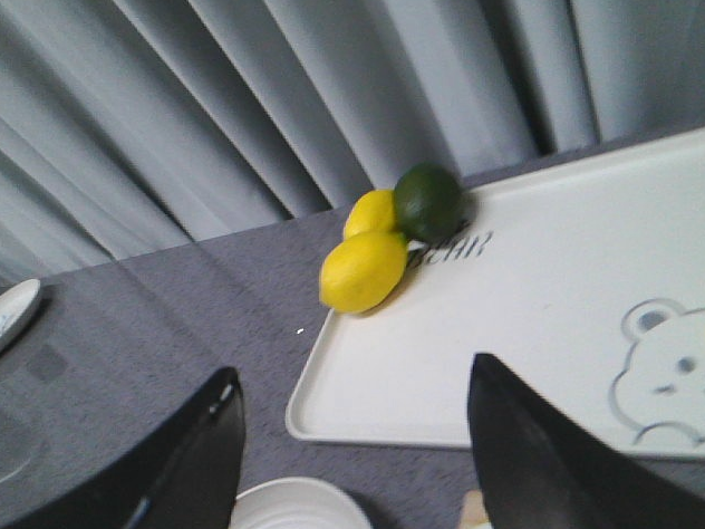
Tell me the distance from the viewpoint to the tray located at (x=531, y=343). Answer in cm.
38.6
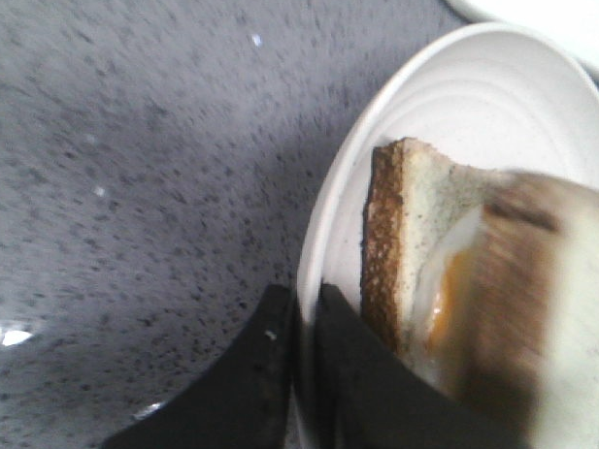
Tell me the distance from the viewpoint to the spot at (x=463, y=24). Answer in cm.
22.2
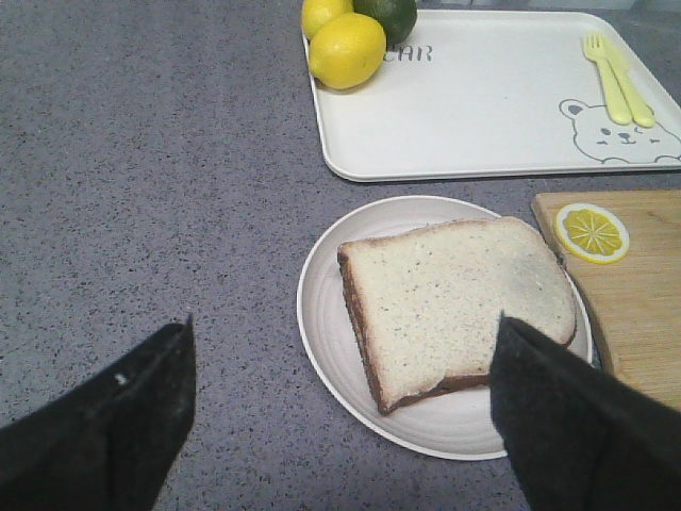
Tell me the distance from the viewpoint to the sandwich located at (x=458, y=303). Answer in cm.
33.0
